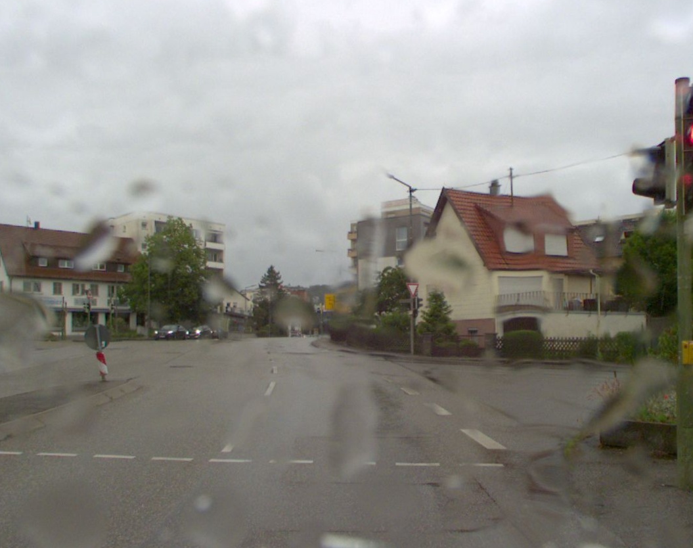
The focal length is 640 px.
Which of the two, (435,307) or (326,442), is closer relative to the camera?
(326,442)

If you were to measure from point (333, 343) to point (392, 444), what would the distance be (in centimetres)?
3681

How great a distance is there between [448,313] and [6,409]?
2474cm

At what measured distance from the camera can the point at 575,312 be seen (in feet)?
100

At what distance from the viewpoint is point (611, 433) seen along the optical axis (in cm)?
709

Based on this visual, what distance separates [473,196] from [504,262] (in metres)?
5.40

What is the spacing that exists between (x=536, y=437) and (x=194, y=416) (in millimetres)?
5457

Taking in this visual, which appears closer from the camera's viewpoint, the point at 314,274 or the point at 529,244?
the point at 529,244

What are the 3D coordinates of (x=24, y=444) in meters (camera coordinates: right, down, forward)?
(-4.06, 2.14, 7.97)

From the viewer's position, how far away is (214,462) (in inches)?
275

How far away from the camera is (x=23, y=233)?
75347mm

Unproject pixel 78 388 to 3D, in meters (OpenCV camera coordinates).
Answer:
(-5.66, 2.41, 13.41)

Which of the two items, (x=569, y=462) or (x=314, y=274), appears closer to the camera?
(x=569, y=462)

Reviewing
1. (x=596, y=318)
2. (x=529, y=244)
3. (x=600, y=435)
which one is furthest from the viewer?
(x=529, y=244)

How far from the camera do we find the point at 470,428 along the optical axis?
9.21m

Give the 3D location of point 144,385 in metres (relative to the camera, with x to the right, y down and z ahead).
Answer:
(-4.82, 2.64, 15.11)

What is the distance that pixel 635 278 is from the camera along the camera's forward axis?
131 feet

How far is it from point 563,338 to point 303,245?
36.0 m

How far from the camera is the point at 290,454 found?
7432 mm

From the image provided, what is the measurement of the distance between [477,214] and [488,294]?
4.90 meters

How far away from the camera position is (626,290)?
1575 inches

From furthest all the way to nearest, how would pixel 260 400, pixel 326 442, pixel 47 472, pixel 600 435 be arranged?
pixel 260 400
pixel 326 442
pixel 600 435
pixel 47 472

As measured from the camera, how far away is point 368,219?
6528cm
